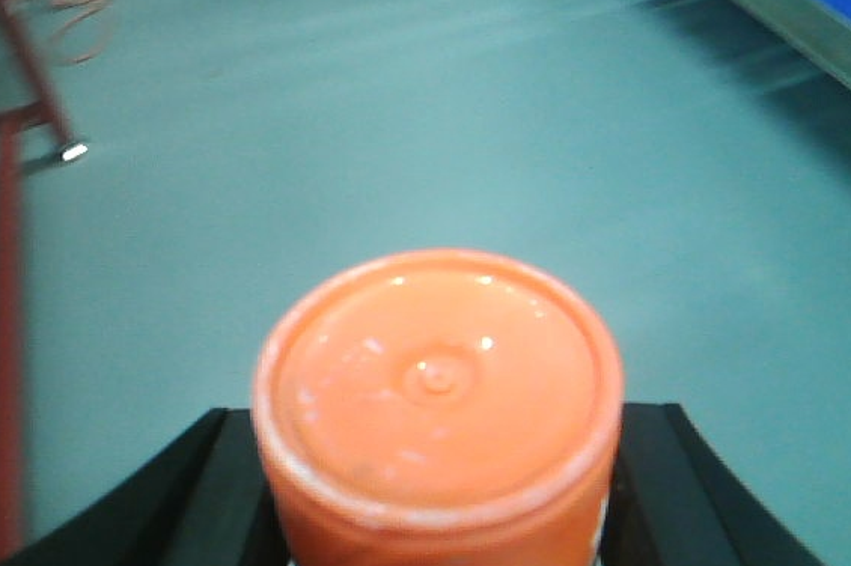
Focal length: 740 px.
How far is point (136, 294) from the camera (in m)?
1.45
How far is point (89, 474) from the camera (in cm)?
121.6
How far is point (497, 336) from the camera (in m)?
0.11
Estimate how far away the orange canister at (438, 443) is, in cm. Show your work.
Actual size ≈ 4.6 cm
Opposite edges: (259, 443), (616, 443)
Size in pixels = 616 - 259 = 357 px
Depth = focal length × actual size / size in pixels = 740 × 4.6 / 357 = 9.5 cm
